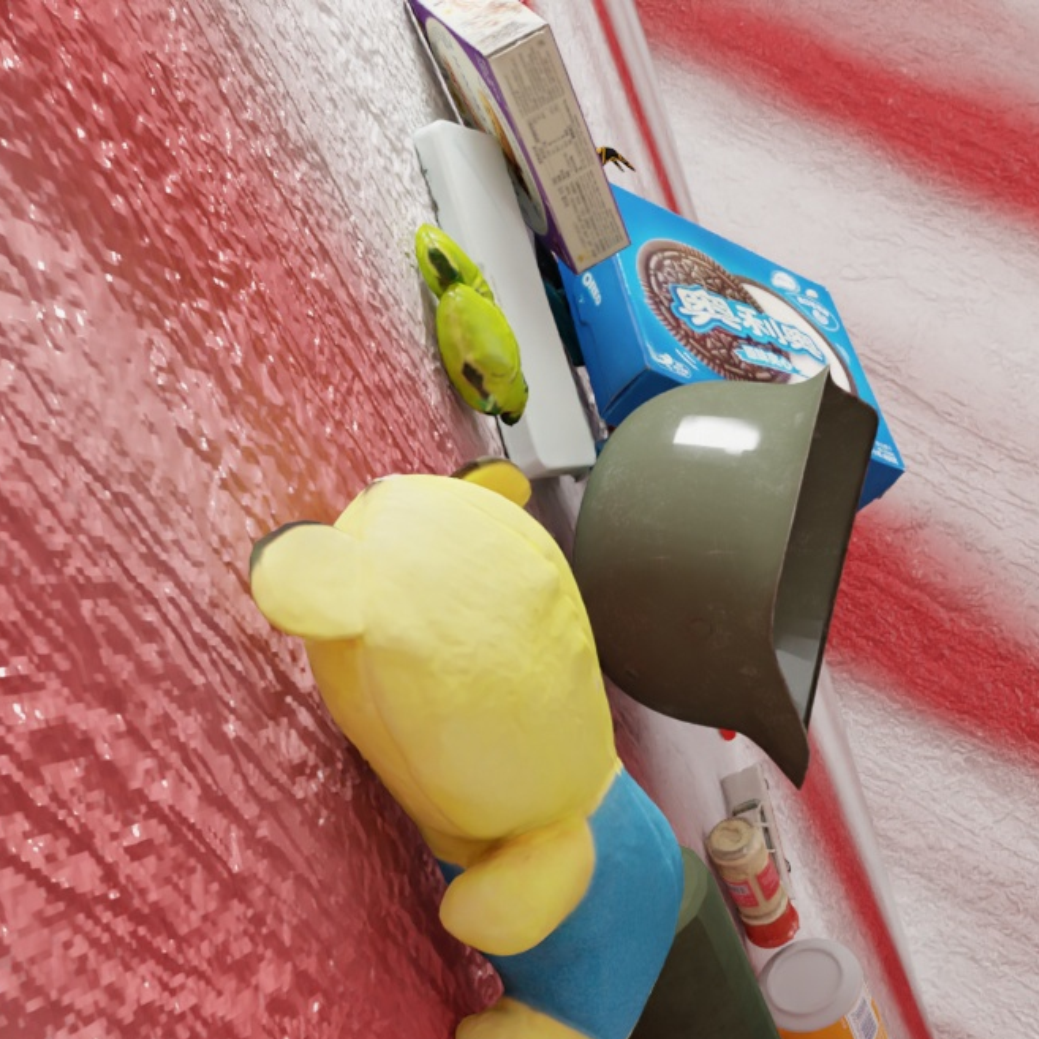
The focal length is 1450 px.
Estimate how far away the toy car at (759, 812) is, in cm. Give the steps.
Edge pixels: (753, 764), (788, 889)
Real size ≈ 10.2 cm
Apparent size = √((788 - 753)² + (889 - 764)²) = 130 px
Depth = focal length × real size / apparent size = 1450 × 10.2 / 130 = 113.8 cm
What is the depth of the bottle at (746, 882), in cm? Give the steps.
Edge pixels: (724, 819), (782, 946)
Real size ≈ 10.1 cm
Apparent size = √((782 - 724)² + (946 - 819)²) = 140 px
Depth = focal length × real size / apparent size = 1450 × 10.1 / 140 = 104.6 cm
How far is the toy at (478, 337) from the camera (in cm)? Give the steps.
Edge pixels: (445, 232), (500, 422)
Real size ≈ 9.6 cm
Apparent size = √((500 - 445)² + (422 - 232)²) = 198 px
Depth = focal length × real size / apparent size = 1450 × 9.6 / 198 = 70.3 cm
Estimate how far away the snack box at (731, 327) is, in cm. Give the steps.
Edge pixels: (563, 289), (901, 455)
Real size ≈ 26.1 cm
Apparent size = √((901 - 563)² + (455 - 289)²) = 377 px
Depth = focal length × real size / apparent size = 1450 × 26.1 / 377 = 100.4 cm
